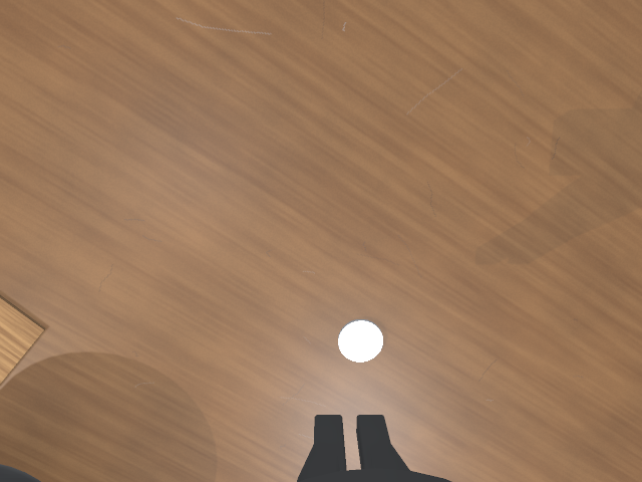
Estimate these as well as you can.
the coin at (360,340) camera distance = 20 cm.
the surface at (209,142) camera distance = 18 cm.
the surface at (611,64) camera distance = 17 cm.
the surface at (243,205) camera distance = 19 cm.
the surface at (345,384) camera distance = 21 cm.
the surface at (576,367) camera distance = 21 cm.
